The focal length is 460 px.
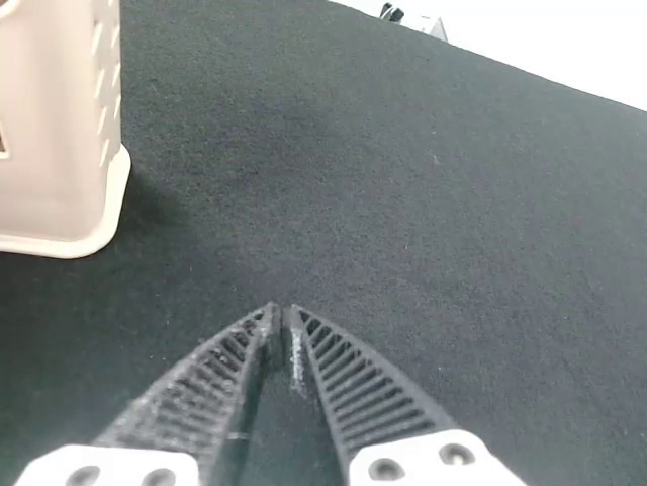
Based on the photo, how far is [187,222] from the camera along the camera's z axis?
209mm

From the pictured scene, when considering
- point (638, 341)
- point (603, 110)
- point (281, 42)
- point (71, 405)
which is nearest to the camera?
point (71, 405)

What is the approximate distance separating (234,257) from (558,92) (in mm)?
315

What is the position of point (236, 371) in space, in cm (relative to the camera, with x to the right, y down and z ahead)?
(-1.9, 3.1, 10.5)

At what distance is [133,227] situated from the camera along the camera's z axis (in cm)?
20.0

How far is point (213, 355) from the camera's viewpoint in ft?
0.350

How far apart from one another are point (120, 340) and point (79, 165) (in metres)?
0.066

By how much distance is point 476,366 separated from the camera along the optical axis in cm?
21.2

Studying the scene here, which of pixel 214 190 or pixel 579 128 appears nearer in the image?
pixel 214 190

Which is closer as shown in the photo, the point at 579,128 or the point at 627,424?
the point at 627,424

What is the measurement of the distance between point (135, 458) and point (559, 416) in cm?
19.9

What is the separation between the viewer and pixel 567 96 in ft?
1.237

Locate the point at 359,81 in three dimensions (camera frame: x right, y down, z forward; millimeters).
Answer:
(28, -103, 306)

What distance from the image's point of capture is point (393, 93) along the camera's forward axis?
31.0 cm

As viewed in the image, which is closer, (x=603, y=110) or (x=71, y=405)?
(x=71, y=405)

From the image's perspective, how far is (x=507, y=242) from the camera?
0.861 ft

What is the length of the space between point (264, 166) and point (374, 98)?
0.103 metres

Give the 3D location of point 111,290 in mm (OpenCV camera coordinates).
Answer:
(-81, 21, 182)

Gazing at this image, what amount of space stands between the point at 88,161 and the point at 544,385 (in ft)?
0.706

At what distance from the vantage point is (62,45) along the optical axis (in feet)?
0.385

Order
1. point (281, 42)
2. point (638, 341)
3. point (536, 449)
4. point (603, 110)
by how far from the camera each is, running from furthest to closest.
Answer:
point (603, 110), point (281, 42), point (638, 341), point (536, 449)

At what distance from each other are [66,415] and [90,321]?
0.111 feet

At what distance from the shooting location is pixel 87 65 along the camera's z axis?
0.128 metres
